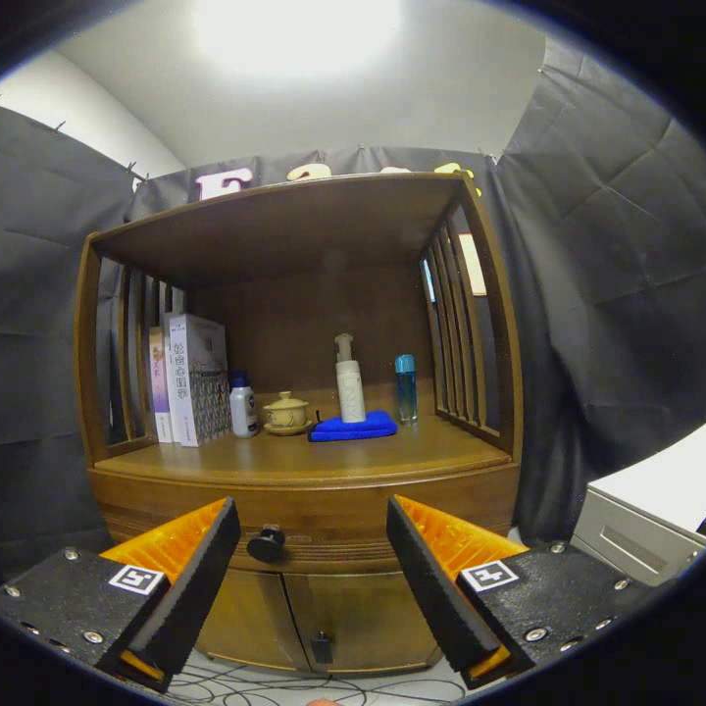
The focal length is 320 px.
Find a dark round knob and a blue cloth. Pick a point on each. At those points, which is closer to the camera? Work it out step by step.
Dark round knob: at (268, 542), depth ~ 27.8 cm
Blue cloth: at (333, 429), depth ~ 49.5 cm
Compare the depths: 27.8 < 49.5
Answer: dark round knob
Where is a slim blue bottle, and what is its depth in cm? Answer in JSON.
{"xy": [407, 395], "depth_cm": 55.2}
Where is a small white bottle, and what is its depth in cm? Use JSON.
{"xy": [242, 393], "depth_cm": 55.2}
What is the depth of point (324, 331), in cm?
66.9
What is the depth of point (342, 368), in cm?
58.2
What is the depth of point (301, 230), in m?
0.453
